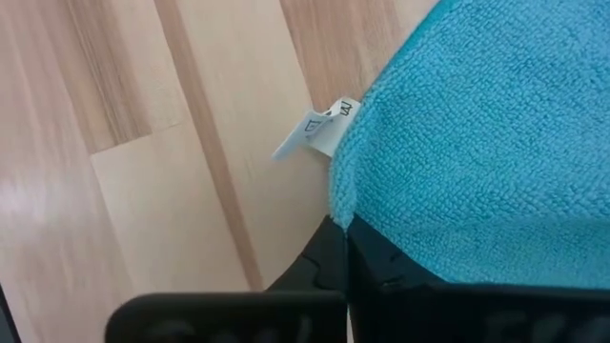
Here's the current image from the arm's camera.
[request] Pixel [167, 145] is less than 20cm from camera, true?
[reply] yes
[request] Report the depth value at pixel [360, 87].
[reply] 10.6cm
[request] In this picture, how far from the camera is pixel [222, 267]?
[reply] 11.1cm
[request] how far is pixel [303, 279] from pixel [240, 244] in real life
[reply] 5.4cm
